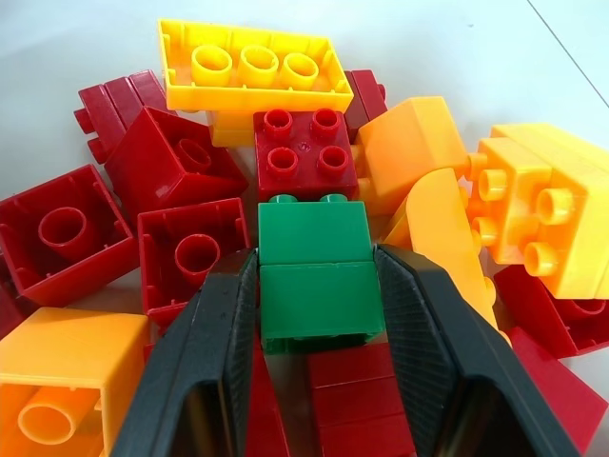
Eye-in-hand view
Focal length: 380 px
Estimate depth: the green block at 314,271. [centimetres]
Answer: Approximately 9.9 cm.
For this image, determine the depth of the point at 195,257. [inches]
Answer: Approximately 4.3 in.
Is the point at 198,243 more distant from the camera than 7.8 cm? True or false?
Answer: True.
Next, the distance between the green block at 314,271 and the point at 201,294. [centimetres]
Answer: Approximately 3.5 cm.
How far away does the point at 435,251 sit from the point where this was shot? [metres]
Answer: Approximately 0.103 m.
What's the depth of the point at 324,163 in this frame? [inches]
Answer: Approximately 4.5 in.
